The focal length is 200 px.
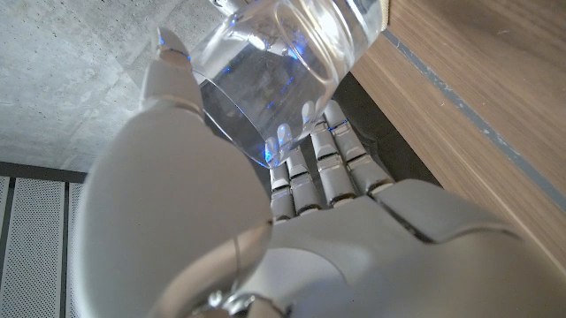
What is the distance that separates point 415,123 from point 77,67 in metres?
1.255

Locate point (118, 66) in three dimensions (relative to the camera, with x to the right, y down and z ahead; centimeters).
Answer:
(-73.4, -41.2, 90.4)

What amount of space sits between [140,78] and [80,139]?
51.7cm

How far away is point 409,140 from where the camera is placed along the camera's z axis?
0.459m

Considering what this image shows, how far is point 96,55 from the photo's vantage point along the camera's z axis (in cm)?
83.9

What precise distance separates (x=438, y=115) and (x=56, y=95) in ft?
4.585

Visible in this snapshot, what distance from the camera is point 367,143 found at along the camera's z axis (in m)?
0.509

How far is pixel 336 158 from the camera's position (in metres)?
0.124

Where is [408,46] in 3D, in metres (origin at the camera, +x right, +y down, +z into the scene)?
(0.176, -0.148, 0.268)

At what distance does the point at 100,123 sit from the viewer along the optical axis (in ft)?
3.551

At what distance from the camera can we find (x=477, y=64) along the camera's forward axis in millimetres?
188

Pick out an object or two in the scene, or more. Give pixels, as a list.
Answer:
- glass cup (283, 61)

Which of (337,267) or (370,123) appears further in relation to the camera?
(370,123)

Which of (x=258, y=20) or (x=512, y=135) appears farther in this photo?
(x=512, y=135)

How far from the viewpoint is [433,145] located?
361 millimetres

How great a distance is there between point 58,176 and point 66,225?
0.975 feet

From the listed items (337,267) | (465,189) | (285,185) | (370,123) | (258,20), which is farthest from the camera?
(370,123)

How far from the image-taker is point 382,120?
1.659ft
